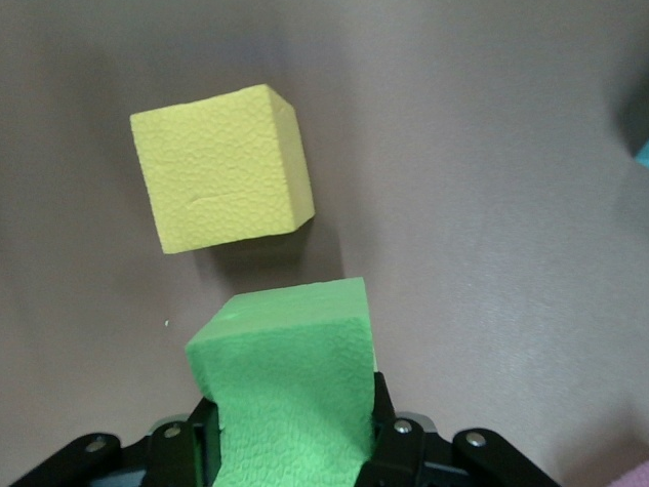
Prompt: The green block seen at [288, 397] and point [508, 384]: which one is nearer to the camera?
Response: the green block seen at [288, 397]

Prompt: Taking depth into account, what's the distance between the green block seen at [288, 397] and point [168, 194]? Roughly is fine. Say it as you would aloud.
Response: ten centimetres

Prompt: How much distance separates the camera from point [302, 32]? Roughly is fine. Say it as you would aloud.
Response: twenty-one centimetres

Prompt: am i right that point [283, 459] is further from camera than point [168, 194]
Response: no

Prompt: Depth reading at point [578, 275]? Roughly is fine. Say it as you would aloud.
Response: twenty-one centimetres

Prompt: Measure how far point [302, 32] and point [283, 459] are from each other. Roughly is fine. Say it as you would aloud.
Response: twenty centimetres

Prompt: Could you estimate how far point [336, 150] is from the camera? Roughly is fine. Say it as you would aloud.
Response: twenty-two centimetres

